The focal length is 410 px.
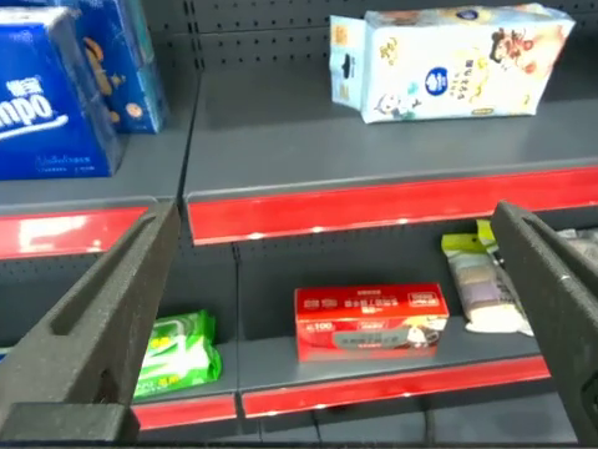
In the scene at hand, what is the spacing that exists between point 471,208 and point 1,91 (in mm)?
434

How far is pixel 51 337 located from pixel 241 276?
75.5 centimetres

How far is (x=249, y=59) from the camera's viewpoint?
1.936 ft

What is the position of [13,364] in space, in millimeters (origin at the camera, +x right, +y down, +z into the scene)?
(-49, 24, 69)

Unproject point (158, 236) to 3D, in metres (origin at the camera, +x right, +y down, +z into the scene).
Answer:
(-0.038, 0.003, 0.110)

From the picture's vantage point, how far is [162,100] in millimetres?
477

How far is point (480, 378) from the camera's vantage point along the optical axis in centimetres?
68.4

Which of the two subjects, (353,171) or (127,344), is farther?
(353,171)

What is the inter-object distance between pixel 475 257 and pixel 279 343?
41.8 cm

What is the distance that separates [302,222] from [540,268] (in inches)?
11.68

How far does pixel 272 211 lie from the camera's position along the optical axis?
38.1 cm

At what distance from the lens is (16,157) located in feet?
1.250

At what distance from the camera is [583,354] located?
80 millimetres

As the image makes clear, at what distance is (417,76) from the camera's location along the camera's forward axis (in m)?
0.428

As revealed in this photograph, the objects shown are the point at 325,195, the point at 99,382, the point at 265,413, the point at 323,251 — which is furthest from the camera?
the point at 323,251

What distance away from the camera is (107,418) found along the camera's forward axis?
6.1cm

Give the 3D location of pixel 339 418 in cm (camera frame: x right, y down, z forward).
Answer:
(9.5, 46.5, 94.9)

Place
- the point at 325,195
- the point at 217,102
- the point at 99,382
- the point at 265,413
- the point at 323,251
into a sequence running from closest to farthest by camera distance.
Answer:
1. the point at 99,382
2. the point at 325,195
3. the point at 217,102
4. the point at 265,413
5. the point at 323,251

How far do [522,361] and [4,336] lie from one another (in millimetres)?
922

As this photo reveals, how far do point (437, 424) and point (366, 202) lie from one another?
31.14 inches

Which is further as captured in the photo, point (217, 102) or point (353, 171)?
point (217, 102)

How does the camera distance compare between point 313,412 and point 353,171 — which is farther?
point 313,412

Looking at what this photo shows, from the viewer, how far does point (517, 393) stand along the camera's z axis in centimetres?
98.5
